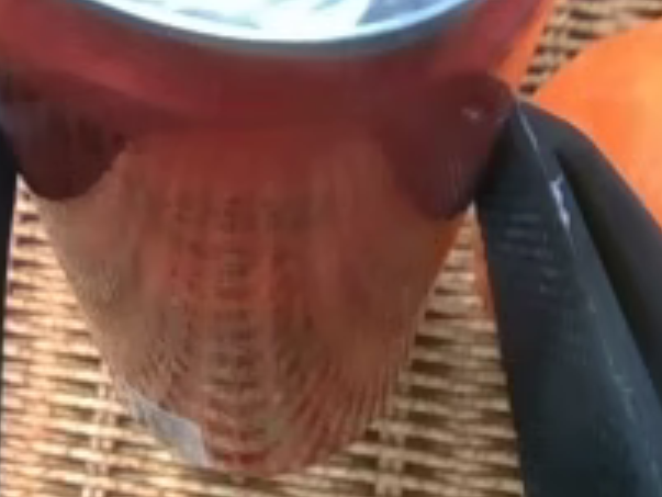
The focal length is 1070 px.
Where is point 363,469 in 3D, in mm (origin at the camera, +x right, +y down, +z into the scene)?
(6, 44, 224)

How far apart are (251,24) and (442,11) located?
1.4cm

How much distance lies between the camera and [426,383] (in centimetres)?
23.0

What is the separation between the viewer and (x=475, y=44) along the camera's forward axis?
83 mm

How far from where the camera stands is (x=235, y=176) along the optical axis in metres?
0.09

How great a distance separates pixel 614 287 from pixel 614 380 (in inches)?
0.56

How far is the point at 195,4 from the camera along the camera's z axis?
2.93 inches

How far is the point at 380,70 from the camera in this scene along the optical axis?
0.258 feet

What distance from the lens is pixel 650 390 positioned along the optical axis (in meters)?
0.09

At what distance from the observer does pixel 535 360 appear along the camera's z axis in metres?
0.11

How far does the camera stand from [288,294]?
0.11 metres

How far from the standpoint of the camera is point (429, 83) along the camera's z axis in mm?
84

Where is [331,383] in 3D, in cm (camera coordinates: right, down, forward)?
(-0.1, 1.8, 14.6)

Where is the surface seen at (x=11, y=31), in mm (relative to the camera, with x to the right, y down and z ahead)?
(-25, -17, 80)

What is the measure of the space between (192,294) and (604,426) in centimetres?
4.3
